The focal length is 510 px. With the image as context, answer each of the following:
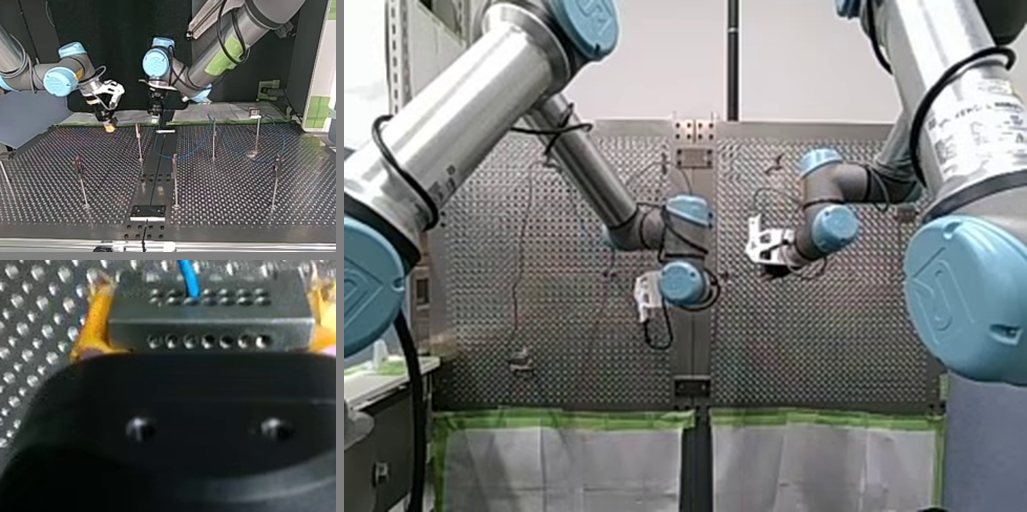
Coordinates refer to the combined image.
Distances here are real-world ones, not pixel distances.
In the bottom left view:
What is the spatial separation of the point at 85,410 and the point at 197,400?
0.018 m

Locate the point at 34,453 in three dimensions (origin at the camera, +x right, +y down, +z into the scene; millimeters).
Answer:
(-20, 10, 78)

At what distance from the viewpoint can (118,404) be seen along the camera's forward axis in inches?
3.23

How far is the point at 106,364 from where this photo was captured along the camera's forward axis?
0.301 ft

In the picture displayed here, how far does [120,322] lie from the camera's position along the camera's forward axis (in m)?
0.117

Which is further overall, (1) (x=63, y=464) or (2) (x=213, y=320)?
(2) (x=213, y=320)

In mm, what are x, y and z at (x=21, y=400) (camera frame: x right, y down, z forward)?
(-112, 11, 398)

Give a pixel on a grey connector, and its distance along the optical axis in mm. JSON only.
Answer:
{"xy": [210, 316], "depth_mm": 117}

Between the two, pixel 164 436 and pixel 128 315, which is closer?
pixel 164 436

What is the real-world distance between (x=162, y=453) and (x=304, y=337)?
0.057 meters

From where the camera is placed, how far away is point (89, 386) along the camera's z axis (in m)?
0.087

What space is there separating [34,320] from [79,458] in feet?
1.000

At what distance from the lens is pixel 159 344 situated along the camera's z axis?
4.70 inches

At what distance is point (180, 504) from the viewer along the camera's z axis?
0.067 m

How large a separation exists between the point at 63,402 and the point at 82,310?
26.7 cm

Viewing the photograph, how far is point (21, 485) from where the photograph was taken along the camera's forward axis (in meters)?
0.077

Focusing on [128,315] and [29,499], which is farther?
[128,315]

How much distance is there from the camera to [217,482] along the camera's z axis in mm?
68
